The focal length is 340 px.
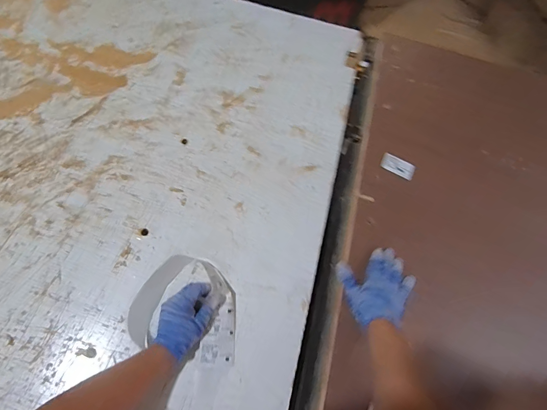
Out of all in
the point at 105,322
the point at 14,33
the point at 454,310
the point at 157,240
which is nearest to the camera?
the point at 105,322

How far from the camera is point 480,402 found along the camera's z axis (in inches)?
23.10

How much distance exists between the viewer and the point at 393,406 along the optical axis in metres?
0.413

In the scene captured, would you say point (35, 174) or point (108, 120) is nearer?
point (35, 174)

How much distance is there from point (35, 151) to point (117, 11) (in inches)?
17.17

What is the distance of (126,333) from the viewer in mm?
558

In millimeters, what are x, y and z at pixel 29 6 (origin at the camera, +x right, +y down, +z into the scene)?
(-632, -513, 827)

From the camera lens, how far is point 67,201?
63.1 centimetres

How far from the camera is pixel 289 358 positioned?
58.5 centimetres

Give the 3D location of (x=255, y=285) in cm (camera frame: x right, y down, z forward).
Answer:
(-3.5, 14.8, 62.2)

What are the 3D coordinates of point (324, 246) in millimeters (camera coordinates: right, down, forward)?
(98, 81, 678)

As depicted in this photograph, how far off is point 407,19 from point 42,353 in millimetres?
2565

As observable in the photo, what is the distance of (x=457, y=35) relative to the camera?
208.3cm

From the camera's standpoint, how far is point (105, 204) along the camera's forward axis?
2.095ft

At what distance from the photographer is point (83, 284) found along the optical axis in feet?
1.886

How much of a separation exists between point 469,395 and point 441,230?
33.0 cm

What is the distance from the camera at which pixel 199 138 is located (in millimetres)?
730

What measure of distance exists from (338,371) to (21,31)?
1.025 metres

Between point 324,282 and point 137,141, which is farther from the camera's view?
point 137,141

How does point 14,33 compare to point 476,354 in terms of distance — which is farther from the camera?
point 14,33

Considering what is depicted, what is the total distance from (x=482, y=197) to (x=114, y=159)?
0.784 meters

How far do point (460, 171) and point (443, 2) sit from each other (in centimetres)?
182.3

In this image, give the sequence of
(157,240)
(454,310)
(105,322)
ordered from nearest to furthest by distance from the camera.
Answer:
(105,322), (157,240), (454,310)
